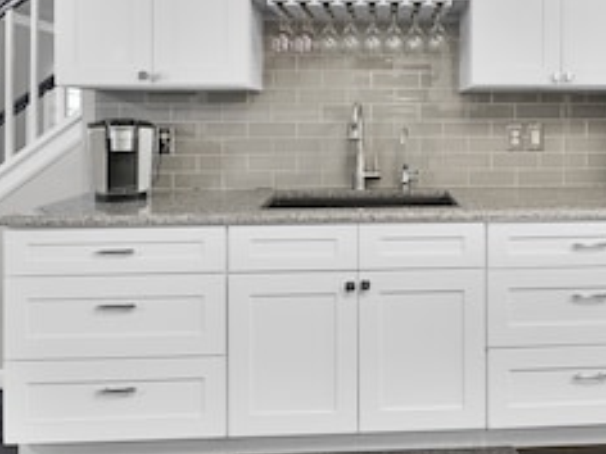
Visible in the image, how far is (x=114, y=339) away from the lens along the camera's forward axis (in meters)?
2.91

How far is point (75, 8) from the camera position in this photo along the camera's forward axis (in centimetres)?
318

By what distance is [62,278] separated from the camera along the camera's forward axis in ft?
9.51

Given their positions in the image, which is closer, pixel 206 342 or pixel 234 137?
pixel 206 342

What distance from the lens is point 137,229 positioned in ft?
9.45

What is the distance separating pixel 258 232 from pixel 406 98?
1130 mm

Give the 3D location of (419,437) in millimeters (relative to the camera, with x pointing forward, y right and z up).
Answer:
(2969, 448, -772)

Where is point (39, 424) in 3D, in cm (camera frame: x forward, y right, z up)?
(296, -90, -68)

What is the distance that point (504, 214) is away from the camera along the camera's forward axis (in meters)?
2.78

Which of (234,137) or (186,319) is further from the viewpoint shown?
(234,137)

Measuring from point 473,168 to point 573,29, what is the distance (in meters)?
0.82

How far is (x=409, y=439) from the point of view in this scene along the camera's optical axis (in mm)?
2981

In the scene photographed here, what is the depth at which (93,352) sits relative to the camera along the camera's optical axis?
2.92 m

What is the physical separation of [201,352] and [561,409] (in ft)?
4.35

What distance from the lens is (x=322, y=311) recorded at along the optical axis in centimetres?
286

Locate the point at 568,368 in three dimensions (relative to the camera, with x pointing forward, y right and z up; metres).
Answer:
(2.85, 0.99, -0.52)

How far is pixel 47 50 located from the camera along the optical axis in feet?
25.9

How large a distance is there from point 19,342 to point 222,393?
731 mm

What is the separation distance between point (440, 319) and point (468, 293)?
0.46 ft

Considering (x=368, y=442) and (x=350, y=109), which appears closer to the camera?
(x=368, y=442)

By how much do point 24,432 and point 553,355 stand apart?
74.8 inches
